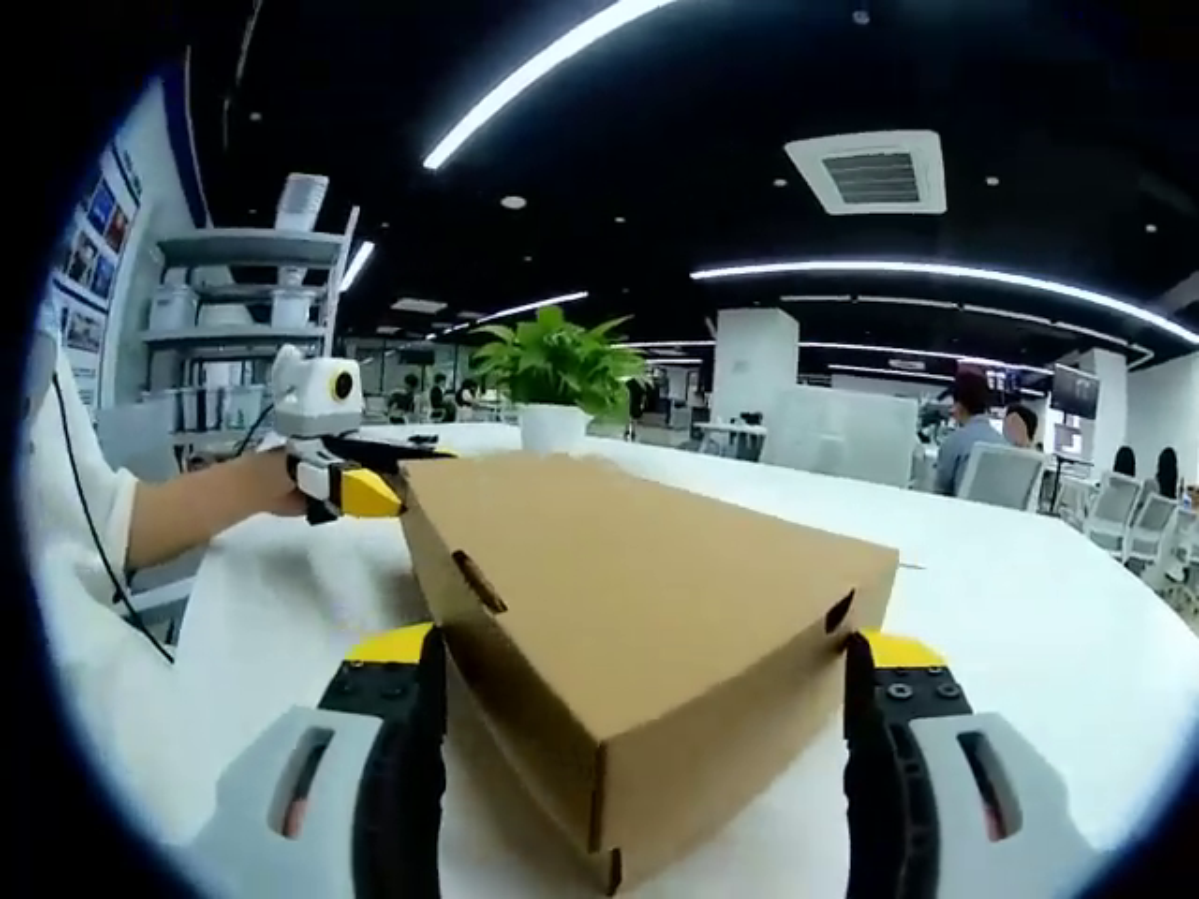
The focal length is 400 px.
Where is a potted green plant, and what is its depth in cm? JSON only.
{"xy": [553, 377], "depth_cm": 75.4}
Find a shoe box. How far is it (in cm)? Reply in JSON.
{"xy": [637, 618], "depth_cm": 9.2}
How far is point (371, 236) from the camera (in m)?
3.08
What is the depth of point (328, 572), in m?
0.25
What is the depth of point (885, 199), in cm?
180.6
